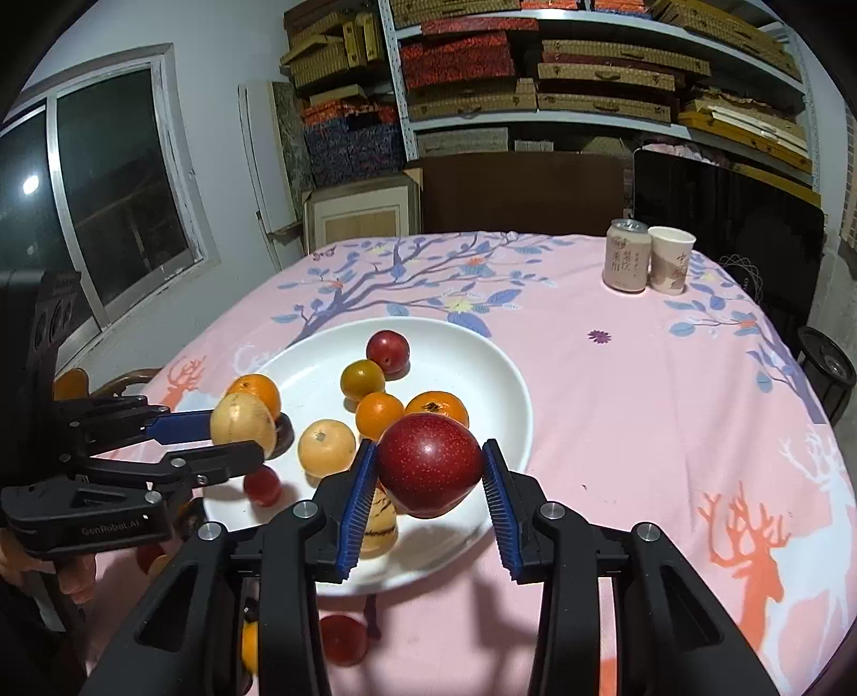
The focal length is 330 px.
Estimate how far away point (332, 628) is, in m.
0.12
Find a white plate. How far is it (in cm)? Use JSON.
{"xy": [450, 358], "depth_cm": 29.3}
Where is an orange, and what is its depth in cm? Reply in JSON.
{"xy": [379, 409], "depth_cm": 22.7}
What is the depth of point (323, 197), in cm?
142.1
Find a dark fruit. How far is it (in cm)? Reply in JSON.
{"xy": [429, 458], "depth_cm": 10.5}
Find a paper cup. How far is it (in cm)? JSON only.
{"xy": [670, 245], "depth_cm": 32.6}
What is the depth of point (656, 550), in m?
0.06
